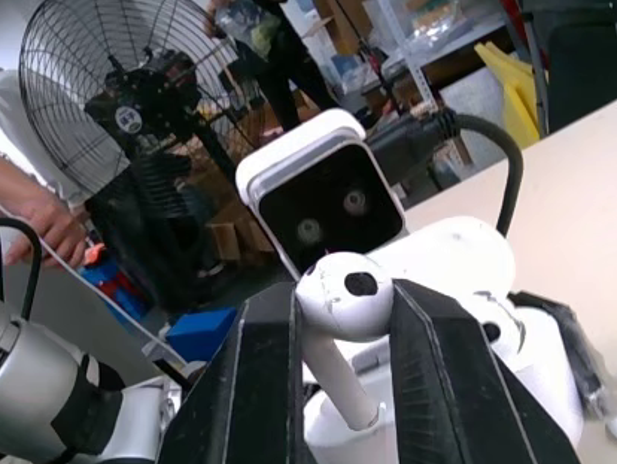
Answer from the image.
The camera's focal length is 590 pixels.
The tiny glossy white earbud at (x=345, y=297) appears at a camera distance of 10 centimeters.
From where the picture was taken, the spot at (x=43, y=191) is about 87 centimeters away.
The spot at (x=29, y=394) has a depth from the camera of 28 centimeters.
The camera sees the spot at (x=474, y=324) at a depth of 8 centimeters.
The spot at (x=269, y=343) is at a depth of 7 centimeters.
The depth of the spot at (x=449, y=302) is 9 centimeters.
